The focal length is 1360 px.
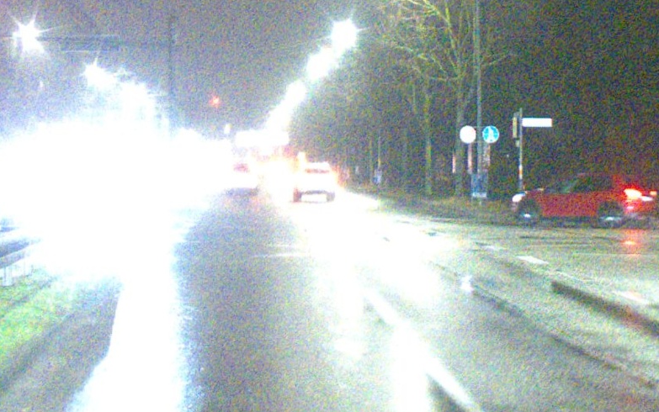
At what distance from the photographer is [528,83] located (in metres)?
46.3

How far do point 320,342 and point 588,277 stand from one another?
309 inches

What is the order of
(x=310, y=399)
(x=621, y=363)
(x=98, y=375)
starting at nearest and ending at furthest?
(x=310, y=399) < (x=98, y=375) < (x=621, y=363)

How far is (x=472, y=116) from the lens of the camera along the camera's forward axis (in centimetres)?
5315

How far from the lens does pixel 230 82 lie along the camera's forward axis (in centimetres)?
4221

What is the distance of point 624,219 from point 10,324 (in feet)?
92.4

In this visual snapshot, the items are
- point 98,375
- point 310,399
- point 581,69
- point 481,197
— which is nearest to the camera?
point 310,399

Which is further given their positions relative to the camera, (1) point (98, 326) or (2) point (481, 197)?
(2) point (481, 197)

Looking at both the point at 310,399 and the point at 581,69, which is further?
the point at 581,69

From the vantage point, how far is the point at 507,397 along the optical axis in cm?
946

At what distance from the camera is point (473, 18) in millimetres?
57007

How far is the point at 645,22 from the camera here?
224 ft

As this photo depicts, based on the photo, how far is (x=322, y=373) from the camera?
1056 cm

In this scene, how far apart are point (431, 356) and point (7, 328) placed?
3.54m

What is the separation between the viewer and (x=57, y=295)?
14.2 meters

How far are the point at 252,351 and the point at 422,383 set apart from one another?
2046mm

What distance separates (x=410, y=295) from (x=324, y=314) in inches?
92.2

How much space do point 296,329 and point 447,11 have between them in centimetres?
4635

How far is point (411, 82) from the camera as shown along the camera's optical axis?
2577 inches

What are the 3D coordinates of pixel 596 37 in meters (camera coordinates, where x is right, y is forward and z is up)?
(14.28, 73.09, 8.63)

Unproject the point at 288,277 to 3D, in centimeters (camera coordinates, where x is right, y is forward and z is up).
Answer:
(-57, 1900, -95)

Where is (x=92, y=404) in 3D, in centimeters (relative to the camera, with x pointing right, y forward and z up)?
(-159, 910, -126)
